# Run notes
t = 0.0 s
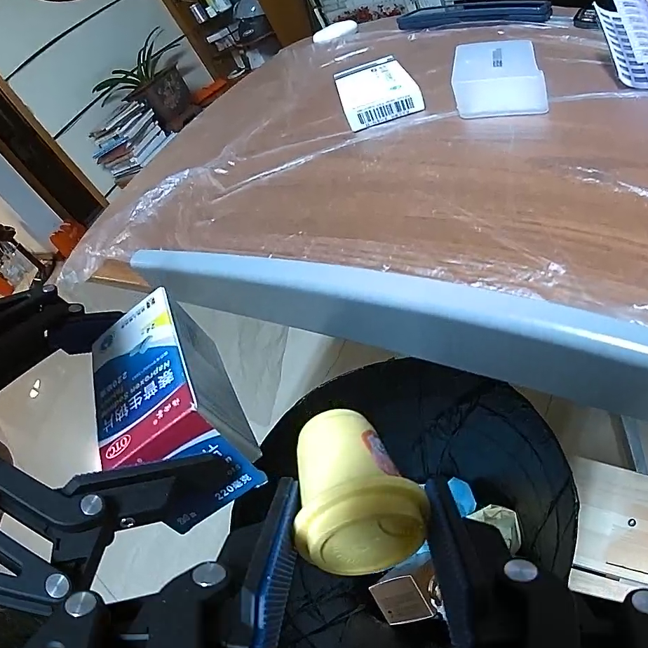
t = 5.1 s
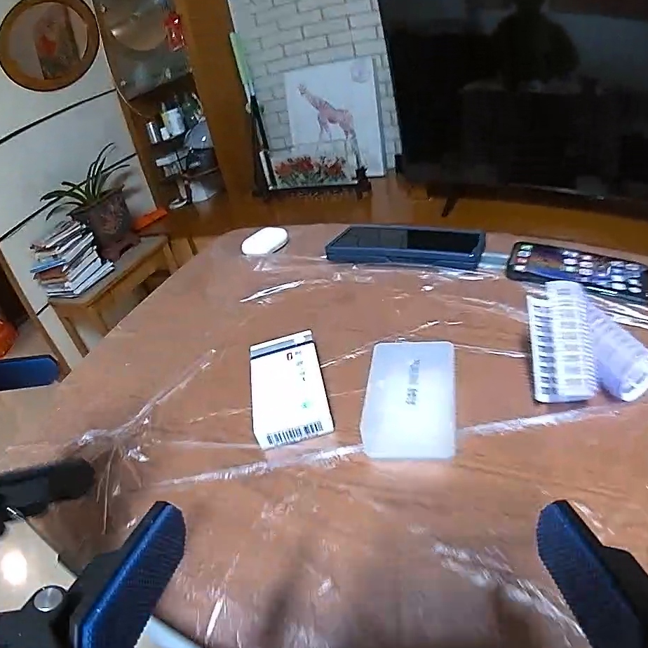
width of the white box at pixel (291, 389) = 5.2 centimeters
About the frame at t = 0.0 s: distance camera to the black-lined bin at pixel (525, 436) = 28.2 centimeters
